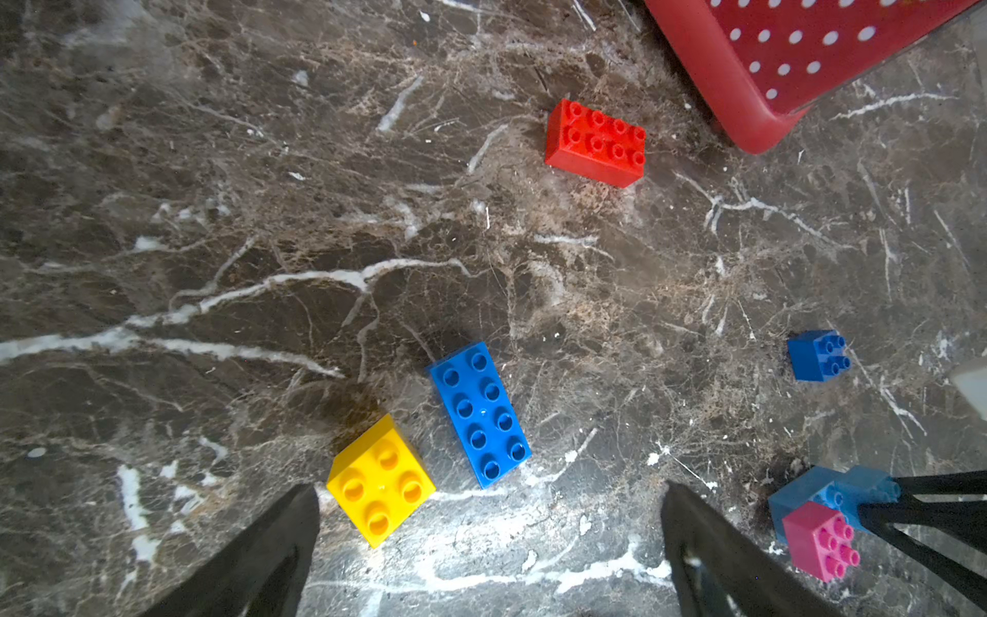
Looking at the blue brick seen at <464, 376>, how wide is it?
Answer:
It measures about 1.2 inches.
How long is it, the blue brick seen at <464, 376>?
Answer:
Approximately 2.5 inches.
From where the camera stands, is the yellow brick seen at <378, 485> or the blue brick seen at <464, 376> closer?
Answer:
The yellow brick is nearer.
